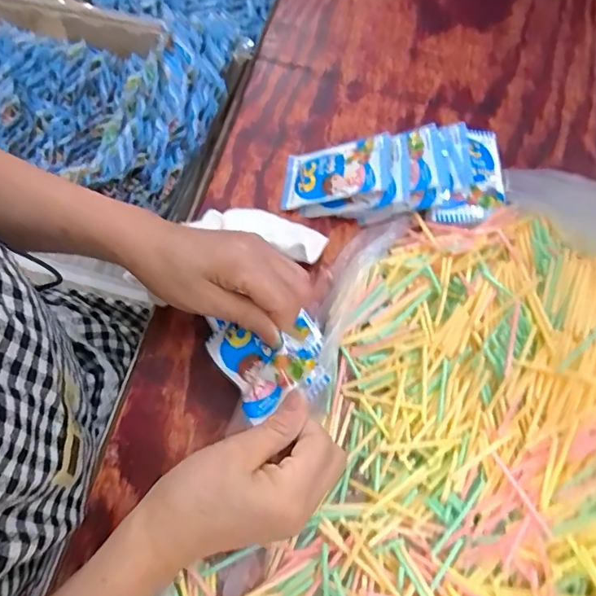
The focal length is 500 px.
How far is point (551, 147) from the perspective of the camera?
51.1 centimetres

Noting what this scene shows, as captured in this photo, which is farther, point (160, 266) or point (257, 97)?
point (257, 97)

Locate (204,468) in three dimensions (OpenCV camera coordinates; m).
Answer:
(-0.052, 0.095, 0.276)

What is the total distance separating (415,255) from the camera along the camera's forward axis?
43.8cm

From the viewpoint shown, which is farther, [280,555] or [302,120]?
[302,120]

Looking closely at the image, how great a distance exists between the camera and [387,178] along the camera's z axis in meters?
0.44

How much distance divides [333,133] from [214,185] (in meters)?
0.14

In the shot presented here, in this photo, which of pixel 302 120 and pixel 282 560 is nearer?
pixel 282 560

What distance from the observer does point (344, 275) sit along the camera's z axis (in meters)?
0.43

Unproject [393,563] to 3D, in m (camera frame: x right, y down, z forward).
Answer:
(0.068, 0.188, 0.349)

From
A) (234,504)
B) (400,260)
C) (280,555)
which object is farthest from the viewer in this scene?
(400,260)

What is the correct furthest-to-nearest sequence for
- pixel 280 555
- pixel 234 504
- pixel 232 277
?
pixel 280 555 > pixel 232 277 > pixel 234 504

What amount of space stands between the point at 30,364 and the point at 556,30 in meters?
0.67

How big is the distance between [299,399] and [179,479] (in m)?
0.08

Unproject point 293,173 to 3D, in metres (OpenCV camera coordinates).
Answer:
(-0.005, -0.122, 0.490)

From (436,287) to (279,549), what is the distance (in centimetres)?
24.1

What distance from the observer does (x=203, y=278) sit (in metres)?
0.32

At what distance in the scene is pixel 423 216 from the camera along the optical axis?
46.6 centimetres

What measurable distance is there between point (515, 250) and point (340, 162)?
0.570 ft

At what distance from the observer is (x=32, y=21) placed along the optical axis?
2.362ft

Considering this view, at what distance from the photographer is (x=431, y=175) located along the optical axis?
44.7cm

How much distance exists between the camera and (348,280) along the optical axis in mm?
426

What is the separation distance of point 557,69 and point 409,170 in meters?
0.27
